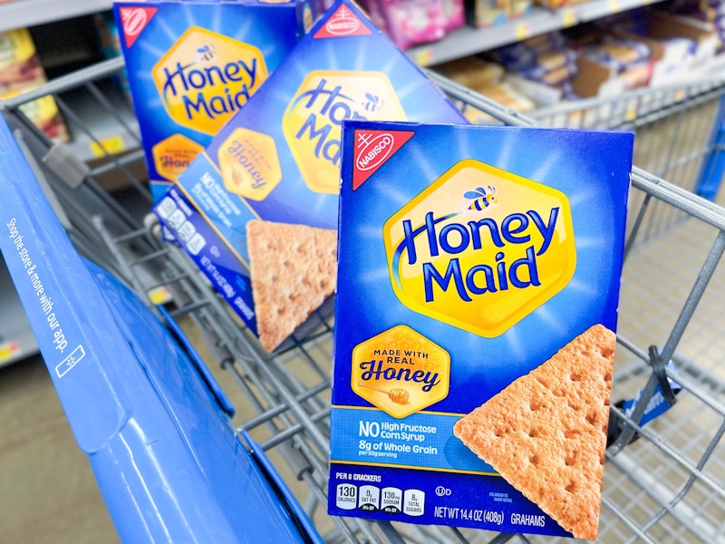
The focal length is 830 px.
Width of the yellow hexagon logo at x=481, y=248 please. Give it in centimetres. Approx. 8.7 cm.
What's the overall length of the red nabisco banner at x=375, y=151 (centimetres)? Approx. 3.5 cm.
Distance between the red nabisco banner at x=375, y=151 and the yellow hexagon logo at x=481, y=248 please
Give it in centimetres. Approx. 7.0 cm.
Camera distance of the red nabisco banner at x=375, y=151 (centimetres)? Approx. 40.0 cm.
